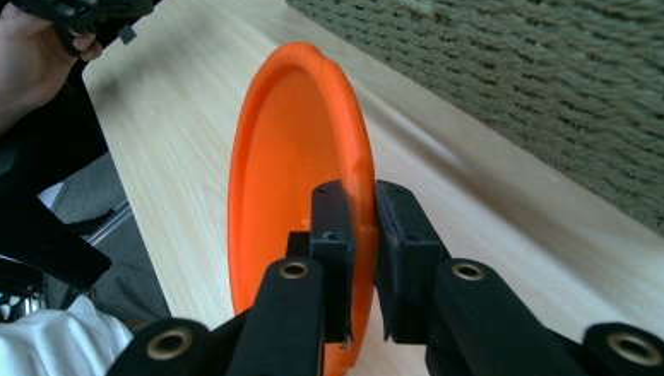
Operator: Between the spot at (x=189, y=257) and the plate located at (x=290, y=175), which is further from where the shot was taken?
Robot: the spot at (x=189, y=257)
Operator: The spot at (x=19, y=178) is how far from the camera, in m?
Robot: 0.398 m
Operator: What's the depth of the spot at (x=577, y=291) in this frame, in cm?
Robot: 18.4 cm
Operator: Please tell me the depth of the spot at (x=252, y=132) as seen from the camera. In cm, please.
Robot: 23.0 cm
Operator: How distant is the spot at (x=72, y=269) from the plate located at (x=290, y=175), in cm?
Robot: 49.0 cm
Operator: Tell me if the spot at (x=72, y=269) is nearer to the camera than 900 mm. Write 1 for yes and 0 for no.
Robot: 1
